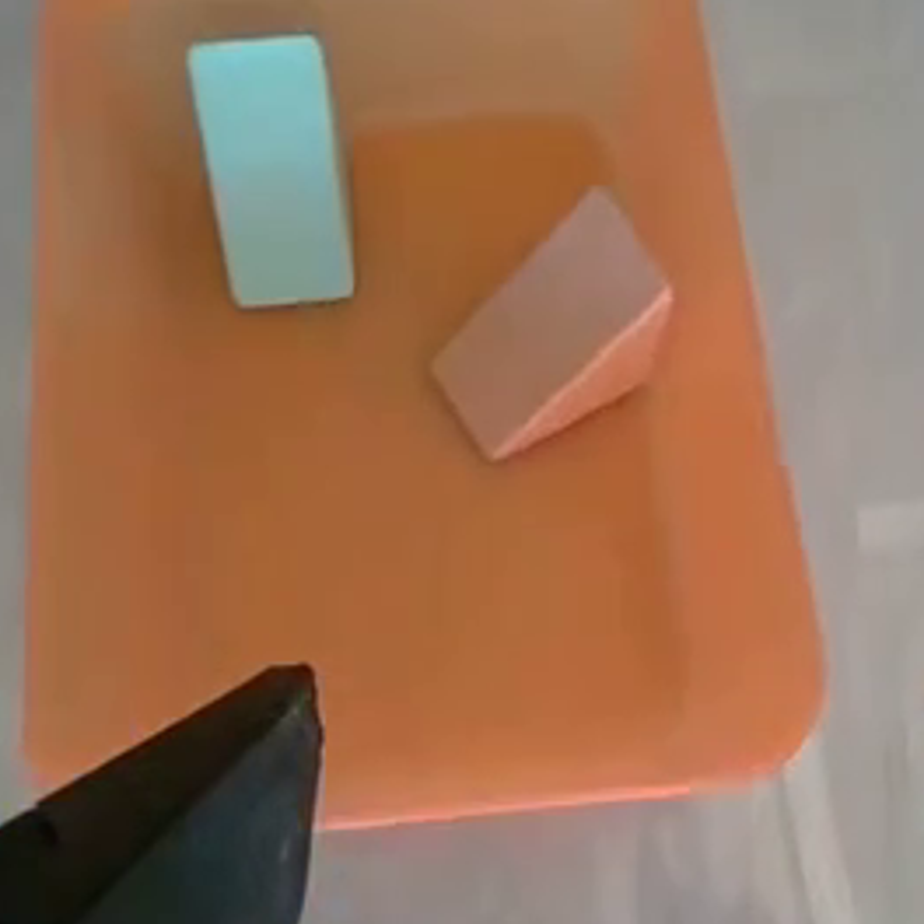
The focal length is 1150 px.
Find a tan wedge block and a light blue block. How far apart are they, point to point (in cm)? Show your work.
Tan wedge block: at (551, 320), depth ≈ 24.5 cm
Light blue block: at (271, 166), depth ≈ 25.3 cm
Difference in the image plane ≈ 7.2 cm
Depth difference = 25.3 − 24.5 = 0.8 cm
Total distance = √(difference in the image plane² + depth difference²) = √(7.2² + 0.8²) = 7.2 cm
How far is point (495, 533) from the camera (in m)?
0.257
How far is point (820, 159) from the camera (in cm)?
28.8
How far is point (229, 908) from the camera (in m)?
0.082
